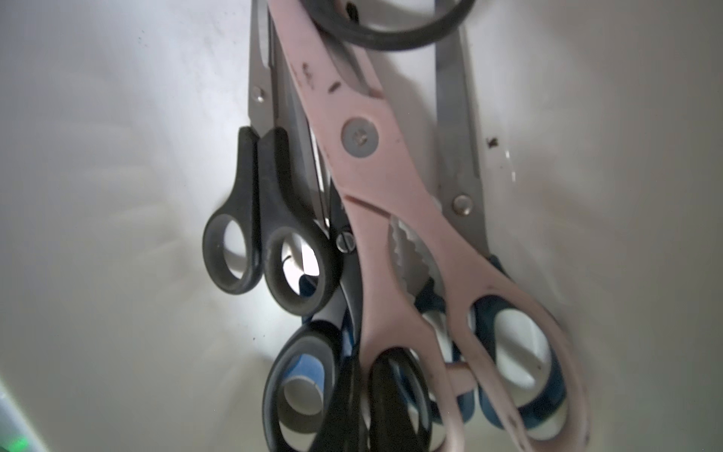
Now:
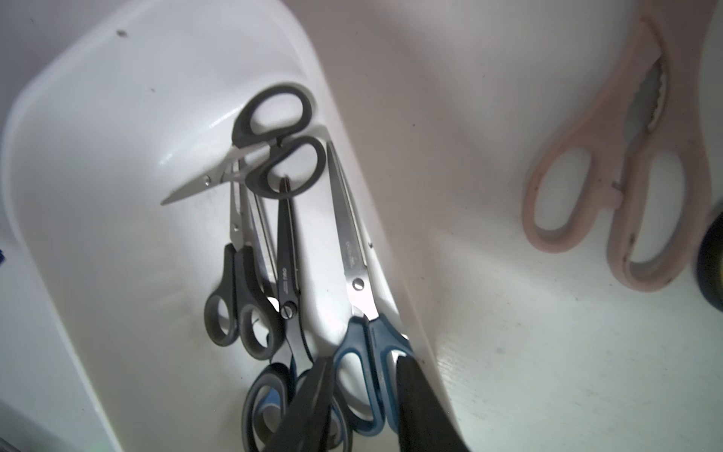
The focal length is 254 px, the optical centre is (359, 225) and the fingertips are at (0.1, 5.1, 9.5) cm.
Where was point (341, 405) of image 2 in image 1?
[423, 391]
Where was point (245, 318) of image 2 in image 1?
[274, 251]
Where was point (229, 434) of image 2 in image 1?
[238, 415]
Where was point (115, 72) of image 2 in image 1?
out of view
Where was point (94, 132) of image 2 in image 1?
out of view
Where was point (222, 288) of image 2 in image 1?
[235, 202]
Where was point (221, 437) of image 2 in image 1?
[230, 420]
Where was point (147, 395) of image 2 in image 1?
[107, 364]
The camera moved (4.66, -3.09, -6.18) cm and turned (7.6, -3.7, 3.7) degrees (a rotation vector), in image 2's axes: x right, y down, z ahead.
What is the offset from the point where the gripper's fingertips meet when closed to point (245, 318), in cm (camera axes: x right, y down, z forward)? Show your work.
Match in image 1: (274, 251)
Lens distortion: small
Without the rotation = (274, 251) rotated by (-7.6, 3.7, -3.7) degrees = (293, 290)
Disparity in x = 293 − 245 = 48 px
Pixels from centre = 293 − 359 = -66 px
Depth = (focal length × move right − pixels from centre × move ahead) ÷ disparity = (254 × 4.66 − (-66) × (-6.18)) ÷ 48 = (1183.64 − 407.88) ÷ 48 = 775.76 ÷ 48 = 16.2 cm
Right of the camera ≈ -7.3 cm
Down from the camera ≈ 5.6 cm
From the fingertips = (right, down, depth) − fingertips = (-7.3, 5.6, 16.2) − (0.1, 5.1, 9.5) = (-7.4, 0.5, 6.7) cm
Would closing now pinch that exact spot? no
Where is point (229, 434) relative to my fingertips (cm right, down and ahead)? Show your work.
Match in image 1: (238, 415)
Lens distortion: small, but non-square pixels can throw off triangulation
Depth by eye ≈ 17.4 cm
Right of the camera ≈ -9.0 cm
Down from the camera ≈ 13.5 cm
From the fingertips = (right, down, depth) − fingertips = (-9.0, 13.5, 17.4) − (0.1, 5.1, 9.5) = (-9.1, 8.4, 7.9) cm
Would closing now pinch that exact spot? no
